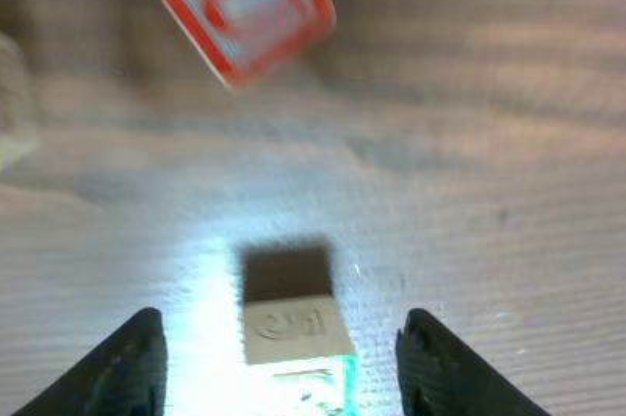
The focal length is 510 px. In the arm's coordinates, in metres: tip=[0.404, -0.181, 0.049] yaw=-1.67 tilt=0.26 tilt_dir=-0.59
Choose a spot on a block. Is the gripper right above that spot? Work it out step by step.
Block: pixel (299, 346)
Spot straight below the gripper: (250, 226)
Offset right in the picture ≈ 0.012 m
Offset up in the picture ≈ -0.027 m
Picture right, in the arm's axes = (cos(yaw), sin(yaw)) = (cos(-1.67), sin(-1.67)) = (-0.099, -0.995)
Picture up, in the arm's axes = (-sin(yaw), cos(yaw)) = (0.995, -0.099)
Move = offset right × picture right + offset up × picture up = 0.012 × (-0.099, -0.995) + (-0.027) × (0.995, -0.099) = (-0.028, -0.009) m
Target = tip + move = (0.404, -0.181) + (-0.028, -0.009) = (0.376, -0.190) m
Distance to move = √((-0.028)² + (-0.009)²) = 0.029 m
Lined up (within 0.02 m)? 0.029 ≥ 0.02, so no
